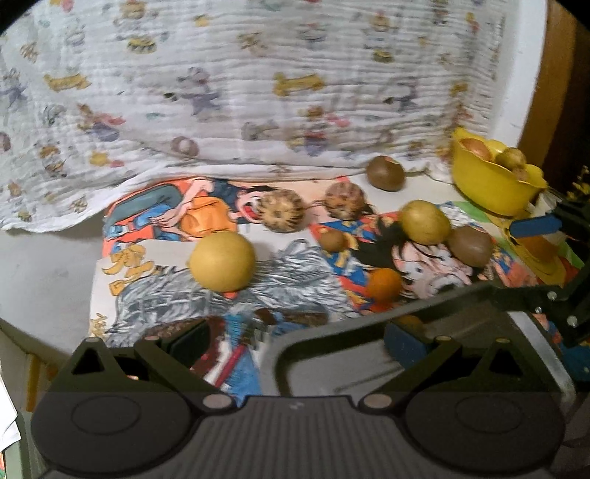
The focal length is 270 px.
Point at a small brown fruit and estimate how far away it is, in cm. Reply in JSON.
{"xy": [332, 240], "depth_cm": 29.6}
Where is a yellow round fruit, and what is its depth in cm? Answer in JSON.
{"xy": [222, 261], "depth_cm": 23.0}
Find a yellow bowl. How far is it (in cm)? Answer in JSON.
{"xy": [494, 184], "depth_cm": 35.0}
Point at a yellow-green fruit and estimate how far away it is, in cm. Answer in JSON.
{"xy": [425, 222], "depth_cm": 29.8}
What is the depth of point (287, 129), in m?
0.34
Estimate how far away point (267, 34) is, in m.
0.24
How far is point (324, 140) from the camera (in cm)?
36.7
